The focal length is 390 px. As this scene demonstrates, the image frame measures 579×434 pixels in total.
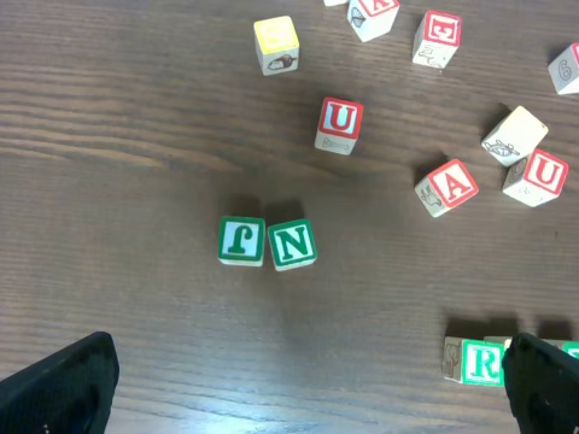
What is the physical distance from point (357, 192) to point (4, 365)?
280 mm

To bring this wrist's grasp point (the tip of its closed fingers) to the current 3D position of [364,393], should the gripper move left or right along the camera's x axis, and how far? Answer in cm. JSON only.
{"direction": "right", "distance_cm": 5.1}

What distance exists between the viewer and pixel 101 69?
0.327m

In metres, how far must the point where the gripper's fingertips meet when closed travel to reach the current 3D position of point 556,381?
0.053

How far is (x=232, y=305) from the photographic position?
0.943ft

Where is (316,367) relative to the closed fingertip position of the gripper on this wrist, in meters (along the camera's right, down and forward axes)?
(0.016, 0.073, 0.184)

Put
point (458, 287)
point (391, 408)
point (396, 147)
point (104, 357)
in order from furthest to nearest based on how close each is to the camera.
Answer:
point (396, 147)
point (458, 287)
point (391, 408)
point (104, 357)

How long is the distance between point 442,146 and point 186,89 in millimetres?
216

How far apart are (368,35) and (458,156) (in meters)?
0.129

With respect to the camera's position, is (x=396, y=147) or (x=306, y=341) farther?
(x=396, y=147)

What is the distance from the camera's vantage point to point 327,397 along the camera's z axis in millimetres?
275

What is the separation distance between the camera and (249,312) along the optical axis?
28.6cm

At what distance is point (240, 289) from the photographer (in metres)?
0.290

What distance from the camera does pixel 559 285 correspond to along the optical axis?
11.69 inches

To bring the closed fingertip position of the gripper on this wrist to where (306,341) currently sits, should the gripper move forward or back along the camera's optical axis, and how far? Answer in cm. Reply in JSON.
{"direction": "forward", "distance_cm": 18.8}

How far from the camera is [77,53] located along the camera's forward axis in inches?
12.98

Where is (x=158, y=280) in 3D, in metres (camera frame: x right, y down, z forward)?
(-0.095, 0.046, 0.290)

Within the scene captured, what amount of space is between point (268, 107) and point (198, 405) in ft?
0.756

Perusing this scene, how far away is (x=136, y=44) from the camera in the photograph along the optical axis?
0.334 meters

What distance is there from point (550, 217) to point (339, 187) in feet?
0.575

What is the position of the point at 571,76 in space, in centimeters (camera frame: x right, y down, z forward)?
(23.7, -11.9, 31.7)

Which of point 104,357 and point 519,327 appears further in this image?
point 519,327

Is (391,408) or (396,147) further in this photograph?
(396,147)

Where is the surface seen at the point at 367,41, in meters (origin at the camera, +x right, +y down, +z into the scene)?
(0.069, -0.154, 0.341)

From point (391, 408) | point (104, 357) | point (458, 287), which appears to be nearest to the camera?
point (104, 357)

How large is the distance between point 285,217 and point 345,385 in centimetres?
13.0

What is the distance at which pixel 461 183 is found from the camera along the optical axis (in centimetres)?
28.1
